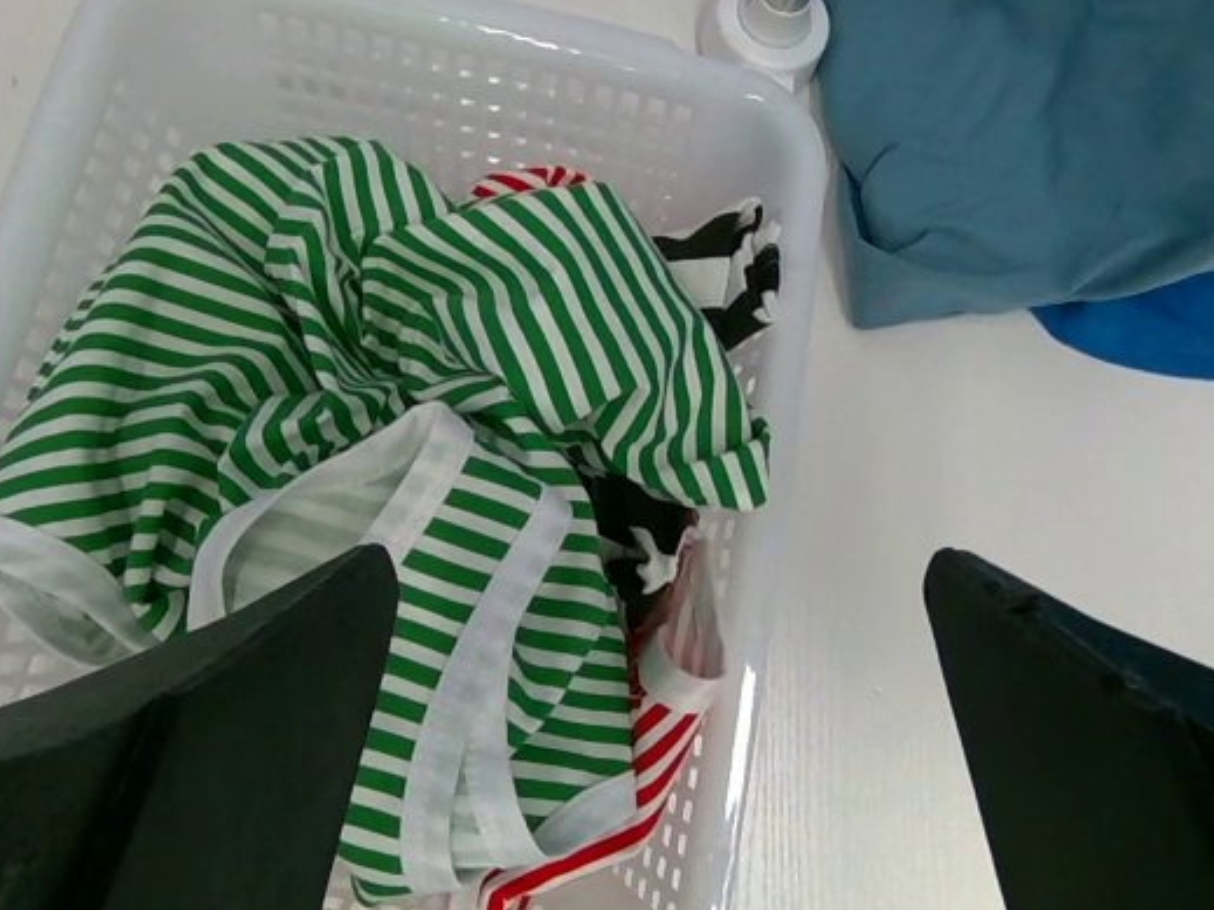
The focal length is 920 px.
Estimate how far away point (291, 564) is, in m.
0.231
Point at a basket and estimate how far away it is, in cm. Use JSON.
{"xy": [195, 45], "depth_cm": 32.9}
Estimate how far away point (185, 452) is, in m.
0.262
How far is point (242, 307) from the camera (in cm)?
28.6
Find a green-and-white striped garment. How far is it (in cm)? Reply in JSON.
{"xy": [326, 359], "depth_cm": 26.2}
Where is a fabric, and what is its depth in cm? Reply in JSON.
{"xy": [1105, 90], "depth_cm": 38.3}
